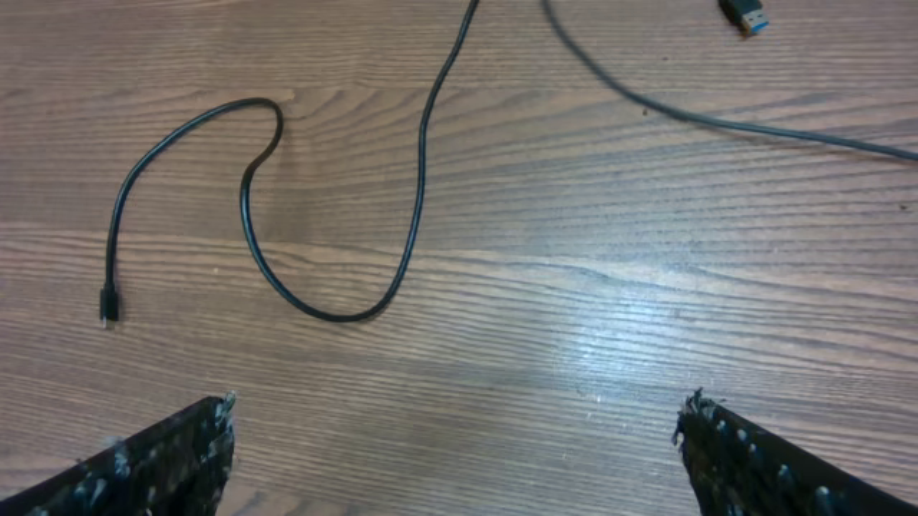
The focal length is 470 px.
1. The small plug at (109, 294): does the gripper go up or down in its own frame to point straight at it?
down
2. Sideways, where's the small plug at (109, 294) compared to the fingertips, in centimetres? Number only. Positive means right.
-24.8
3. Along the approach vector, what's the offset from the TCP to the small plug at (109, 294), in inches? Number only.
8.3
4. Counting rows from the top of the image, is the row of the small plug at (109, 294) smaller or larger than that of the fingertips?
smaller
